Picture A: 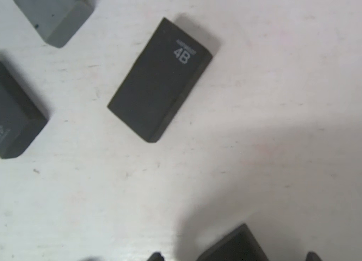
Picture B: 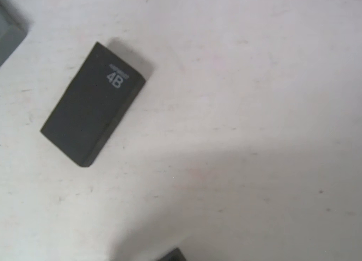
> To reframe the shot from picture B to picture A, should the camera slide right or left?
left
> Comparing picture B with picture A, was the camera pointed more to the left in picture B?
no
